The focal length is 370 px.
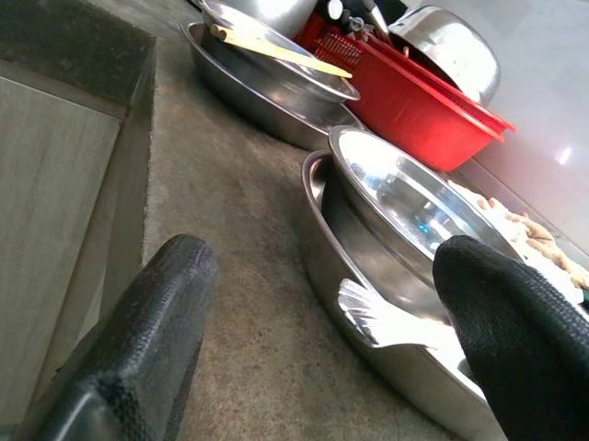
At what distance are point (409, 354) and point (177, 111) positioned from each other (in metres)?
0.189

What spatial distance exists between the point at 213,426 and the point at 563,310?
8.4cm

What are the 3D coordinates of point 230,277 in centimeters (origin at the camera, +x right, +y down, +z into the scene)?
(-2.5, 2.4, 14.2)

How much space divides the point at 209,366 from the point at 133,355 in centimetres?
5.9

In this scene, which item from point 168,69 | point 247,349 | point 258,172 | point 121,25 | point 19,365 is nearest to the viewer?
point 247,349

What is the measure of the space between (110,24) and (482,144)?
1.617 ft

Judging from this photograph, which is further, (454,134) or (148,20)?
(454,134)

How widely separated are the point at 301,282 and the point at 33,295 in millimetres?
486

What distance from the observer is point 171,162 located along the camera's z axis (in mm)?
182

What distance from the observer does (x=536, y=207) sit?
23.05 inches

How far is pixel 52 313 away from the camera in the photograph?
522 mm

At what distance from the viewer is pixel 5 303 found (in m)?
0.487

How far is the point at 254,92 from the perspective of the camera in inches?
9.71

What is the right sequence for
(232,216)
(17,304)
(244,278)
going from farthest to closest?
(17,304)
(232,216)
(244,278)

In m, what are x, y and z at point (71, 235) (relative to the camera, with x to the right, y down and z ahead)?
(-0.273, 0.025, 0.449)

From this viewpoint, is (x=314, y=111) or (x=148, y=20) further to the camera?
(x=148, y=20)

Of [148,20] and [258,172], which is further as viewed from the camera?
[148,20]

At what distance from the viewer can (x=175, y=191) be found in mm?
166

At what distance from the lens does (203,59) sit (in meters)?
0.259

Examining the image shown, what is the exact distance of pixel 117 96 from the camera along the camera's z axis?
36.4 cm

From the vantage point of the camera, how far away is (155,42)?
0.320m

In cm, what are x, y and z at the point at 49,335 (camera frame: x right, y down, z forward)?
(-36.6, 18.0, 55.0)

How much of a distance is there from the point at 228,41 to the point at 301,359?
16.8 centimetres
